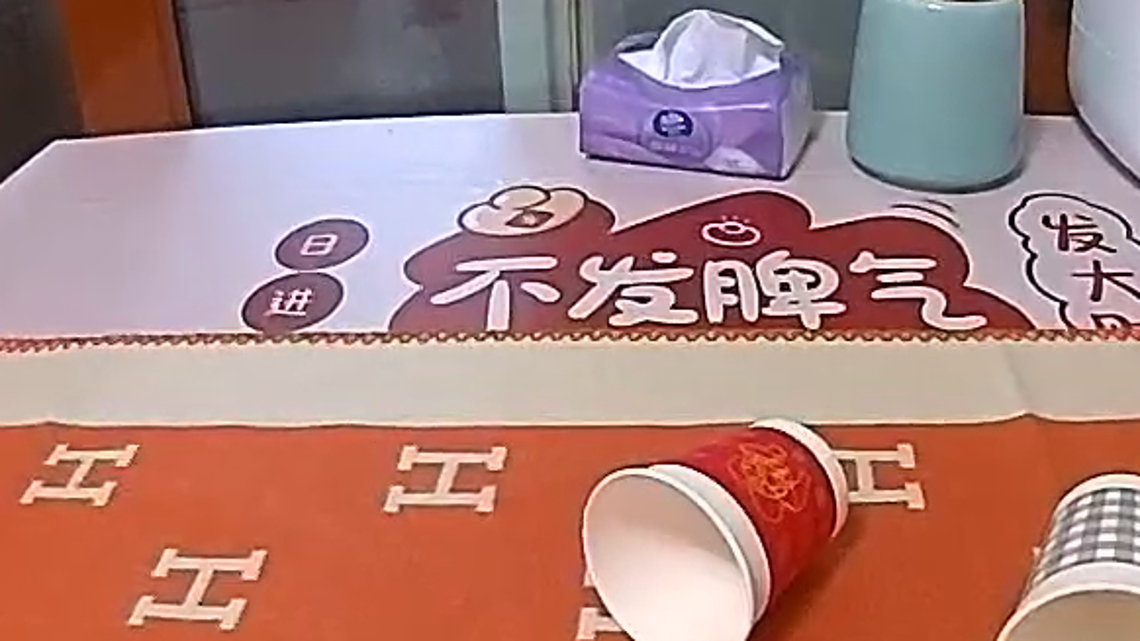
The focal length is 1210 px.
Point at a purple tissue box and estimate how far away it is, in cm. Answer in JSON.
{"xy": [696, 98], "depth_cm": 76.0}
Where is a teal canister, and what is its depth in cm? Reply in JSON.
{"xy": [935, 69], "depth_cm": 71.7}
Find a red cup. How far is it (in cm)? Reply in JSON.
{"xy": [715, 530], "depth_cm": 39.9}
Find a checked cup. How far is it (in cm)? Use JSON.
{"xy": [1107, 618], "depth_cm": 35.9}
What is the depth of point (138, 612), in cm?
43.4
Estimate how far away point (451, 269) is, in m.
0.67
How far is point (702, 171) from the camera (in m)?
0.78
